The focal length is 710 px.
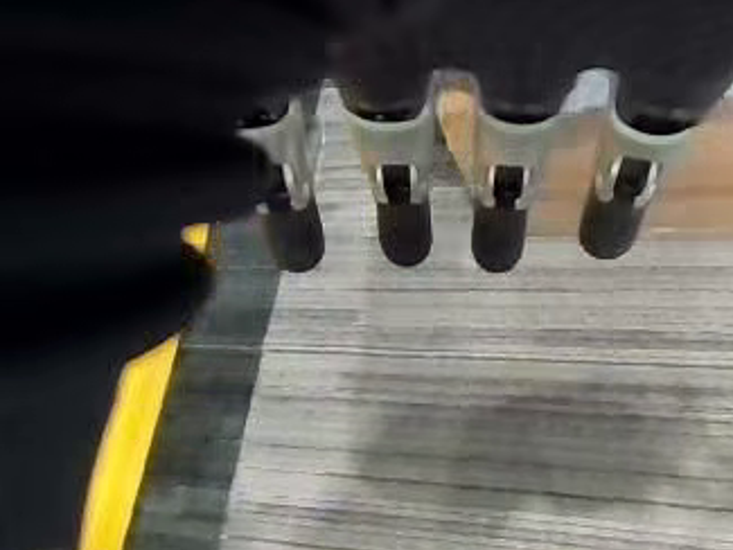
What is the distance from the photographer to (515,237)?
19.1 centimetres

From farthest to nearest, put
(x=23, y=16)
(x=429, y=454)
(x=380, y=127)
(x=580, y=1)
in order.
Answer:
(x=429, y=454) > (x=380, y=127) > (x=580, y=1) > (x=23, y=16)

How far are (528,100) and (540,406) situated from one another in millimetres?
508

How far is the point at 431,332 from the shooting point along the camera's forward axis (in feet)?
2.12

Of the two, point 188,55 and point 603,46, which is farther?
point 603,46

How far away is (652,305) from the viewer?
58.4 cm

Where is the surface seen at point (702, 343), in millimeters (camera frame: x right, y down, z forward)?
(275, 56, 560)

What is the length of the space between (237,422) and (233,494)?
67 mm

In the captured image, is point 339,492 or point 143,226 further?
point 339,492

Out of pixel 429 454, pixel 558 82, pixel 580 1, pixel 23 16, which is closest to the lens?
pixel 23 16

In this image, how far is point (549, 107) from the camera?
0.12 meters

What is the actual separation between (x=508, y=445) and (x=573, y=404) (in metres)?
0.07

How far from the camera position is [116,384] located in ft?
0.20

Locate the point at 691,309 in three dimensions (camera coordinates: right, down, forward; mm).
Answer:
(270, 29, 572)

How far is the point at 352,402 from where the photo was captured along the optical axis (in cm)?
65.2

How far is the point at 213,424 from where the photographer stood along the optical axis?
2.283 feet

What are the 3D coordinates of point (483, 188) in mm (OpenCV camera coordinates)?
(28, -21, 172)

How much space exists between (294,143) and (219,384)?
0.60m

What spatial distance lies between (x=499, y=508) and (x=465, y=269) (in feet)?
0.71

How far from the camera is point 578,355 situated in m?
0.59

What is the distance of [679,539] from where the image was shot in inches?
20.28

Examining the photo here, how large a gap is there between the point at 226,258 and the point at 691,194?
44.9 cm

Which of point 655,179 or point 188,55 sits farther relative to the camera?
point 655,179
